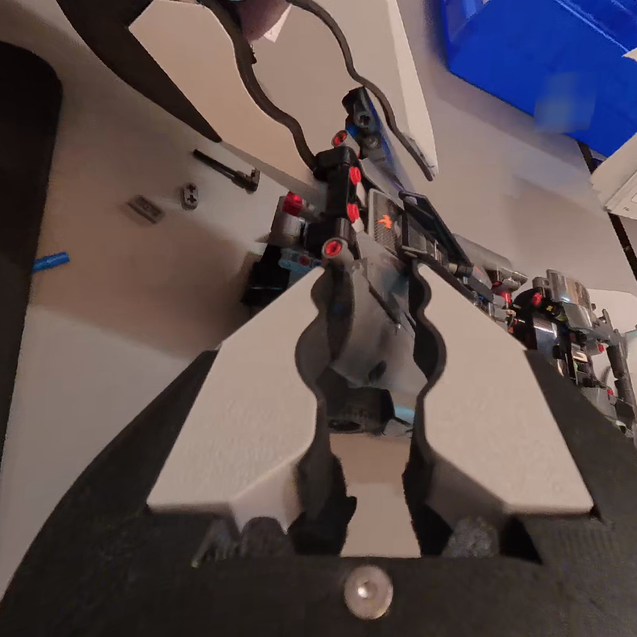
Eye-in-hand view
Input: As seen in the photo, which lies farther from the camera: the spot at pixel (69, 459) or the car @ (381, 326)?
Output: The spot at pixel (69, 459) is more distant.
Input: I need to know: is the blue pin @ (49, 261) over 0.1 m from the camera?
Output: Yes
